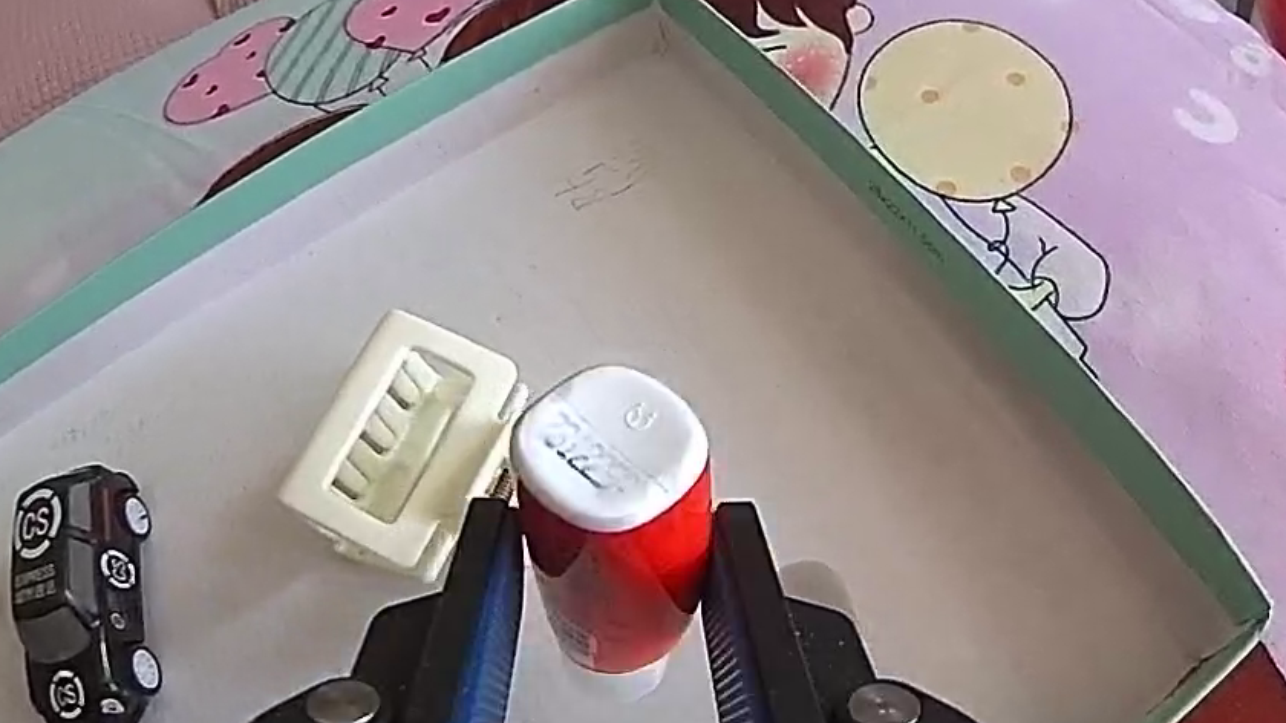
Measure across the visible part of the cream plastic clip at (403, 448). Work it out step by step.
True span ≈ 5.3 cm
Edge pixels: (344, 553), (466, 337)
Apparent span = sqrt((466 - 344)^2 + (553 - 337)^2) = 248 px
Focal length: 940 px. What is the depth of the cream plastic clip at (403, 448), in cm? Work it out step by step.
Depth = focal length * true span / apparent span = 940 * 5.3 / 248 = 20.1 cm
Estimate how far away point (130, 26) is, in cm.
45.9
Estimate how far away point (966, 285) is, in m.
0.187
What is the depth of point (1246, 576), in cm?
12.8
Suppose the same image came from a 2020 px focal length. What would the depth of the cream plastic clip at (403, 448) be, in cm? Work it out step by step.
Depth = focal length * true span / apparent span = 2020 * 5.3 / 248 = 43.2 cm
